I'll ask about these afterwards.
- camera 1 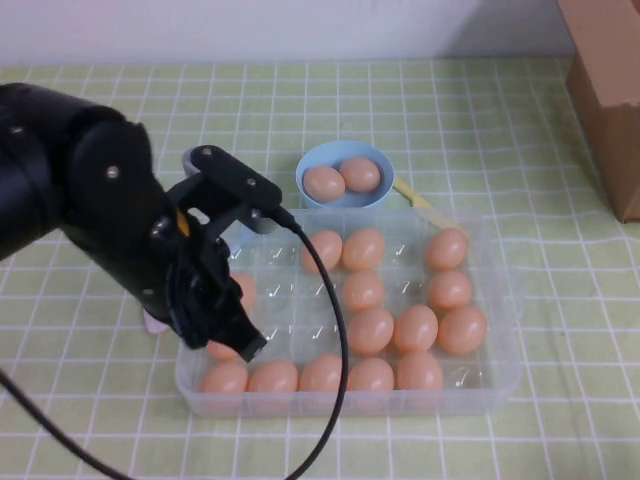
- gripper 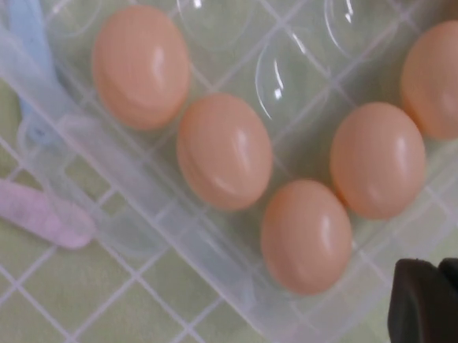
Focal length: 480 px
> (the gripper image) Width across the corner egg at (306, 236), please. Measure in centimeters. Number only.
4.4
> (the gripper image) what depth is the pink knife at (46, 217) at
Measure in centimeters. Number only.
27.1
